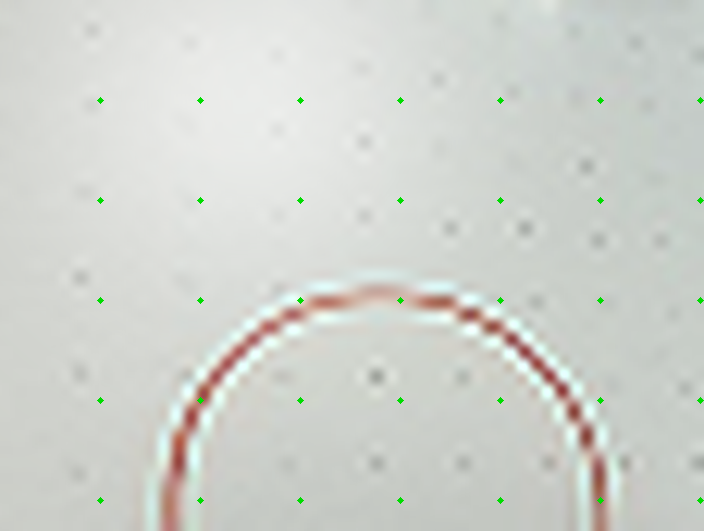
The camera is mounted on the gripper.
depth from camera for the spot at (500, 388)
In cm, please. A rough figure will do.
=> I'd estimate 34 cm.
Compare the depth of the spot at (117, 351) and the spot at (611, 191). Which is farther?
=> It would be the spot at (611, 191).
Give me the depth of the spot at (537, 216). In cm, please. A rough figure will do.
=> I'd say 37 cm.
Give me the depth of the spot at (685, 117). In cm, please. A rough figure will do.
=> 40 cm from the camera.
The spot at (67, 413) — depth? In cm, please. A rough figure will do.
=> 31 cm.
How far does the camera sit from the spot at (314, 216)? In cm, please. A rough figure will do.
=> 35 cm, roughly.
